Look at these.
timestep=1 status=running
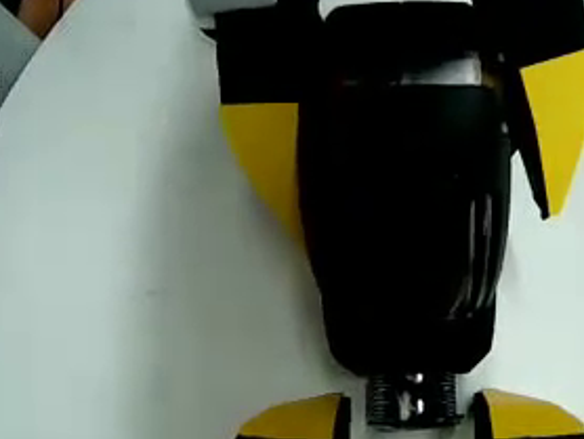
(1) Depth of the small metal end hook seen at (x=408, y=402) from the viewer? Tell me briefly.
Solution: 11.2 cm from the camera.
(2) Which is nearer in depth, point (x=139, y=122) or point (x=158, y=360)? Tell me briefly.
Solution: Looks like point (x=158, y=360).
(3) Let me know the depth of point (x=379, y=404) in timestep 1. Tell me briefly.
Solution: Estimated at 11.5 cm.
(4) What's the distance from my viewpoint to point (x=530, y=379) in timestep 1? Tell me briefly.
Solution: The camera is 11.8 cm from point (x=530, y=379) in timestep 1.
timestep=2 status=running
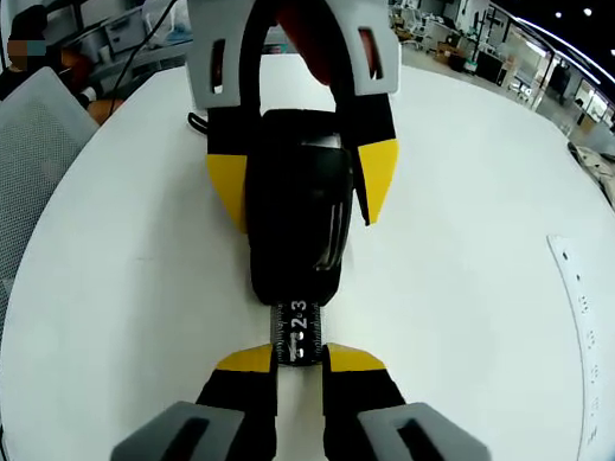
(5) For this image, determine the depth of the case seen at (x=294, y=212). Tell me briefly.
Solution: Depth: 9.8 cm.
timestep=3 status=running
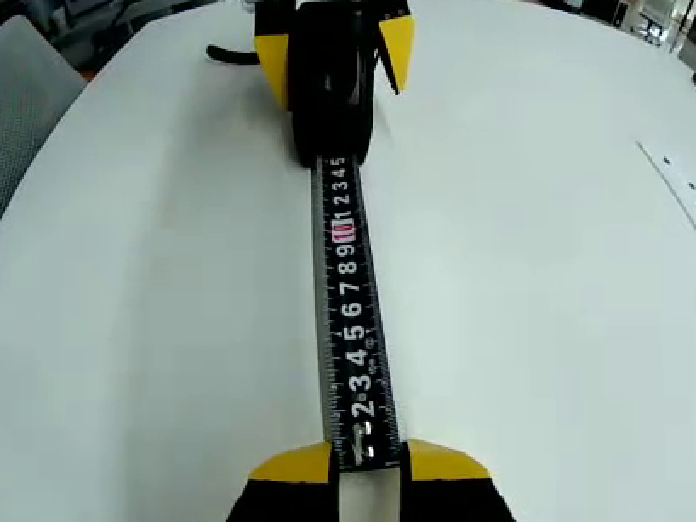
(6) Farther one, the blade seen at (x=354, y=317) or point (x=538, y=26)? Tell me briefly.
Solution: It's point (x=538, y=26).
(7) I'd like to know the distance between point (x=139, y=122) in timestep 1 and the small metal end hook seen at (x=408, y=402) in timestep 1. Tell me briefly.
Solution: They're about 18.9 cm apart.
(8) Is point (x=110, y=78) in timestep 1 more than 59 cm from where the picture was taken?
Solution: No.
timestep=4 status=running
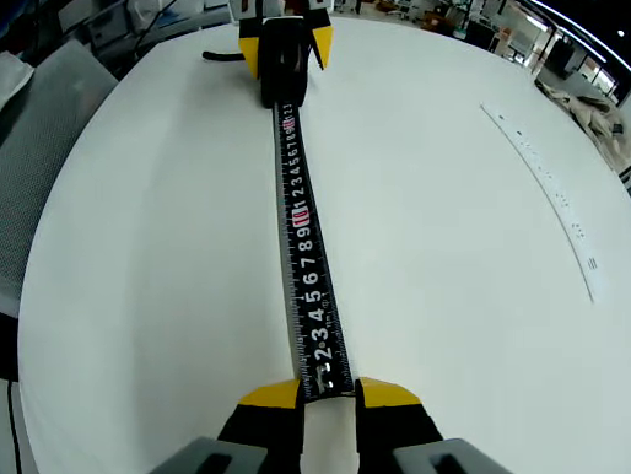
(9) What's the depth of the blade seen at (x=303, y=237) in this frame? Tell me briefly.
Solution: Roughly 15.5 cm from the viewpoint.
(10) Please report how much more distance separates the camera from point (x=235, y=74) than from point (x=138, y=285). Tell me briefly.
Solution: 13.5 cm farther.
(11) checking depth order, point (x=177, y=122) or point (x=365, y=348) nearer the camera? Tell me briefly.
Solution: Point (x=365, y=348) is closer.
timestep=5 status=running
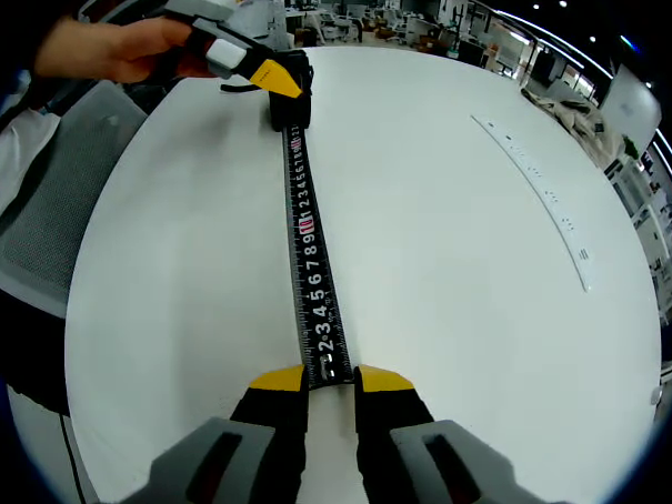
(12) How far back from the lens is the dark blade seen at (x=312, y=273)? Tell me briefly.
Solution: About 14.2 cm.
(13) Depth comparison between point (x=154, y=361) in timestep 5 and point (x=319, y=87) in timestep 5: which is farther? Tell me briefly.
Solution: point (x=319, y=87) in timestep 5
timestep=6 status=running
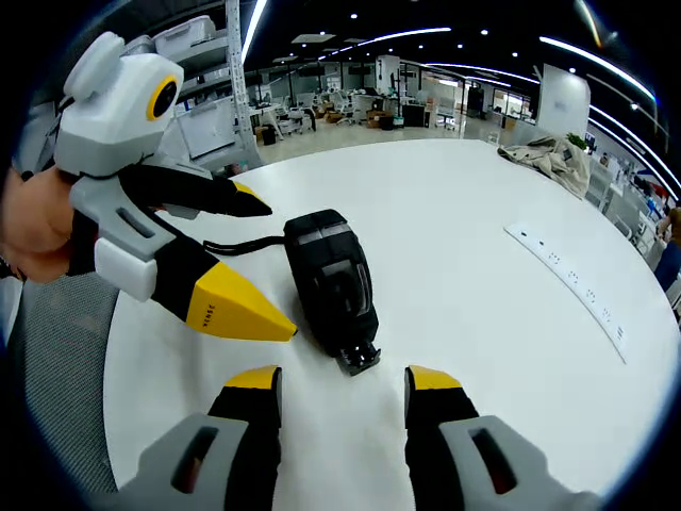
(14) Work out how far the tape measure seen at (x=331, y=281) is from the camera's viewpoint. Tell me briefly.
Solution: 13.0 cm or so.
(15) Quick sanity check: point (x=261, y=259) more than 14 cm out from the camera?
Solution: Yes.
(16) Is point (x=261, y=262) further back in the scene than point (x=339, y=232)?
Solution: Yes.
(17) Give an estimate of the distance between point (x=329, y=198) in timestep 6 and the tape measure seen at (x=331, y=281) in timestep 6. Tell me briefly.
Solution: roughly 24.0 cm
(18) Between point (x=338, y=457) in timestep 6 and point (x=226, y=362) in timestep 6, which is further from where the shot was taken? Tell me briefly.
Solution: Point (x=226, y=362) in timestep 6 is the farther one.
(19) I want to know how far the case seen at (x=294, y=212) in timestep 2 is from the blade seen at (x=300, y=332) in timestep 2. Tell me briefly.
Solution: They're about 5.9 cm apart.
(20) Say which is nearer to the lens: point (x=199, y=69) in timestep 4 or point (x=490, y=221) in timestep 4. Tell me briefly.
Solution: That's point (x=490, y=221) in timestep 4.
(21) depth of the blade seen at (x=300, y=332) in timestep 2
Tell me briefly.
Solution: Looks like 11.5 cm.
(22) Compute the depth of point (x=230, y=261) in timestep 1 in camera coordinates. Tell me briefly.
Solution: It's 16.9 cm away.
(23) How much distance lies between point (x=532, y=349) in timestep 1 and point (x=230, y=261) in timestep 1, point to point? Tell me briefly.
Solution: ~11.2 cm
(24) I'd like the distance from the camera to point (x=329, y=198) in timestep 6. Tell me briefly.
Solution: 34.2 cm from the camera.
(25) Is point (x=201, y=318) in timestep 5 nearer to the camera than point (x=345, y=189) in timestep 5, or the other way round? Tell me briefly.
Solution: Point (x=201, y=318) in timestep 5 is closest.
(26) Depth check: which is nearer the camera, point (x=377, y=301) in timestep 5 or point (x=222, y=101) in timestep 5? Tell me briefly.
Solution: Point (x=377, y=301) in timestep 5 is nearer the lens.
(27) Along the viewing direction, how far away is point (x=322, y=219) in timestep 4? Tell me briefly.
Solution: It's about 17.3 cm away.
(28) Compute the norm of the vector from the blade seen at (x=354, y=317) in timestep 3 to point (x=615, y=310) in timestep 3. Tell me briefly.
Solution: approx 14.0 cm
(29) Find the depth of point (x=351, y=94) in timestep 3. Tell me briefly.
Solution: I'd estimate 16.9 cm.
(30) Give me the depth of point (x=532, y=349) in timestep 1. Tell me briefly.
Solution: Roughly 12.2 cm from the viewpoint.
